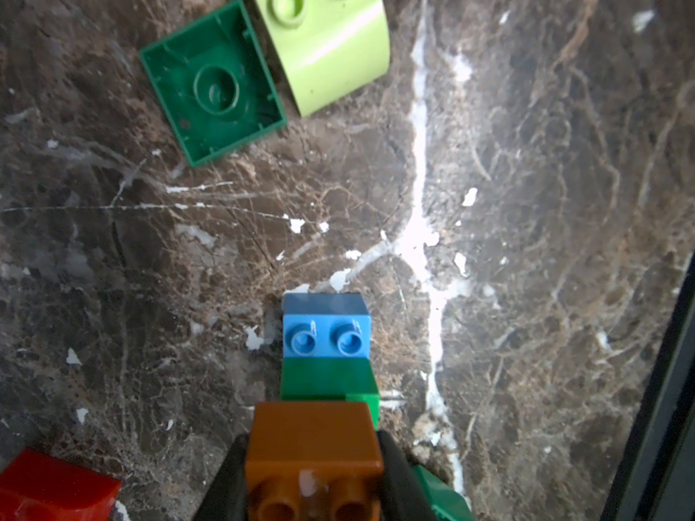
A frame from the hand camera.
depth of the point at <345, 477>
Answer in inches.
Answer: 3.0 inches.
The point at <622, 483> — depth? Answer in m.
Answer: 0.181 meters.
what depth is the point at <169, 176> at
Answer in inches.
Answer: 4.5 inches.
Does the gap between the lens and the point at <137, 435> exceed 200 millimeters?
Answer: No.
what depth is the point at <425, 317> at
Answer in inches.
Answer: 5.6 inches.
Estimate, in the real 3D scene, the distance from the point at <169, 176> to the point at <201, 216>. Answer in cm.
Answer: 1.7 centimeters.
